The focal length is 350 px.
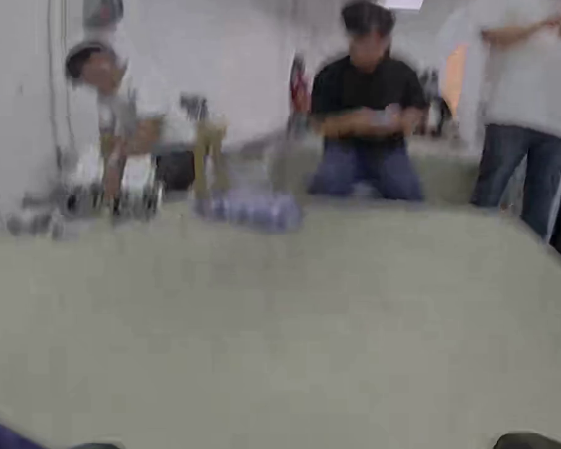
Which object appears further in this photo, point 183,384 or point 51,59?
point 51,59

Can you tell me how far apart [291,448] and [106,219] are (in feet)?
3.498

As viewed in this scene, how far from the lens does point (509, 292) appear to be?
599 mm

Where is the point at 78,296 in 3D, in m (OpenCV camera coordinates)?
(-0.407, 0.130, 0.625)

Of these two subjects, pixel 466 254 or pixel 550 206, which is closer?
pixel 466 254

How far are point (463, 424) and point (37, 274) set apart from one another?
0.913 m

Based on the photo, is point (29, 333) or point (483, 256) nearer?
point (29, 333)

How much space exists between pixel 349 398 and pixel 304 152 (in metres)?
2.419

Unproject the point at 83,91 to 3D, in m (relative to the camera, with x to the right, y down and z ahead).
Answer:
(-1.460, -1.018, 2.279)

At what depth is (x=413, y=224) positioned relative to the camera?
1.024 meters

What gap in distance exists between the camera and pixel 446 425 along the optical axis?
0.316 meters

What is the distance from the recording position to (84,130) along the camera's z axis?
2345 mm

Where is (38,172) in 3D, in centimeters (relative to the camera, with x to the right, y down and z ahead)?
(-154.3, -38.0, 192.1)

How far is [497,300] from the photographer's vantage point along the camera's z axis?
1.875 ft

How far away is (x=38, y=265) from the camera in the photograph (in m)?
0.782

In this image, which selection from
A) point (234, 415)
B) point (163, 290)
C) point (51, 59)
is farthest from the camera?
point (51, 59)

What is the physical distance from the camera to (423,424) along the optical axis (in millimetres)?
322

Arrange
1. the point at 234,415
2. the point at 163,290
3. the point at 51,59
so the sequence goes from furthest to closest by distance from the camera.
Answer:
the point at 51,59 → the point at 163,290 → the point at 234,415

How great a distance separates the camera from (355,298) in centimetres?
60.5

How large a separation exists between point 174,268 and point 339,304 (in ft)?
1.214

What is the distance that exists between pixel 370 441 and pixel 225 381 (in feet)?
0.639

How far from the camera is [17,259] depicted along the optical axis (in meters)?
0.823

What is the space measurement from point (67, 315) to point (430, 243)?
0.851 m
